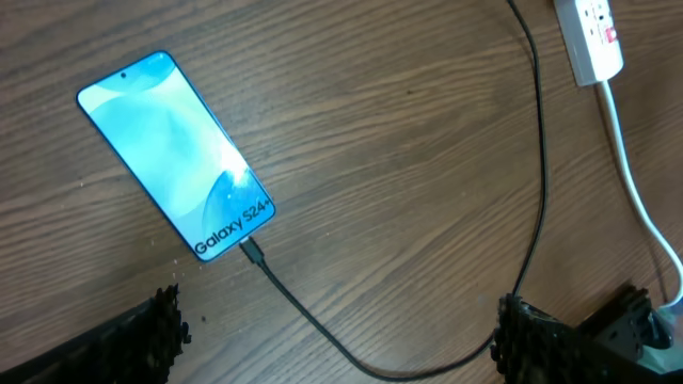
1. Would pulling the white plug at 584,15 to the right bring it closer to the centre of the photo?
no
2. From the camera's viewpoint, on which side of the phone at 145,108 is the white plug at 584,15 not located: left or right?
left
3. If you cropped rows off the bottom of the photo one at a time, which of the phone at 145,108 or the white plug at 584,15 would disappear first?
the phone
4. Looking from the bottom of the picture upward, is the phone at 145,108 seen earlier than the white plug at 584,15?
yes
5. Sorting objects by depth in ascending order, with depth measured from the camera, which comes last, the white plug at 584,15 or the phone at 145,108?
the white plug
